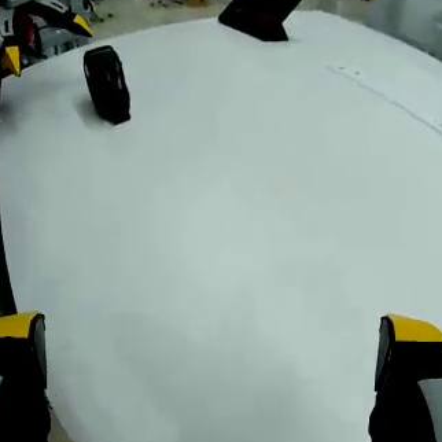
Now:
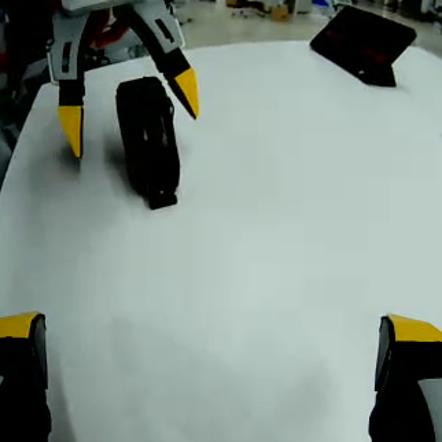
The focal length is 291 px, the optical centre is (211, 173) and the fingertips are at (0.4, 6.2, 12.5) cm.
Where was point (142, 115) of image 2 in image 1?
[103, 66]
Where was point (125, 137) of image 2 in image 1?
[91, 85]
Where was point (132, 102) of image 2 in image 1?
[95, 60]
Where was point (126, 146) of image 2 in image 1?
[92, 91]
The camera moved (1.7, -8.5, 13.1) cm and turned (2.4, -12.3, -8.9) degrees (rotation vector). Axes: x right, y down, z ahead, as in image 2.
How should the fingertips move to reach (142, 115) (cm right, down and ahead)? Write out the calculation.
Match in image 1: (103, 66)
Lens distortion: too large to triangulate
Estimated depth ≈ 23.5 cm
Right of the camera ≈ -5.8 cm
Down from the camera ≈ -4.8 cm
Offset = (right, down, depth) - fingertips = (-5.8, -4.8, 23.5) - (0.4, 6.2, 12.5) = (-6.2, -11.0, 11.0) cm
Would the fingertips close on that exact spot? no
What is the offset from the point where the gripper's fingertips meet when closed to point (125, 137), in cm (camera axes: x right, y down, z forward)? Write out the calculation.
Match in image 1: (91, 85)
Lens distortion: too large to triangulate
Estimated depth ≈ 24.5 cm
Right of the camera ≈ -7.5 cm
Down from the camera ≈ -3.1 cm
Offset = (right, down, depth) - fingertips = (-7.5, -3.1, 24.5) - (0.4, 6.2, 12.5) = (-7.9, -9.3, 12.0) cm
Would the fingertips close on that exact spot? no
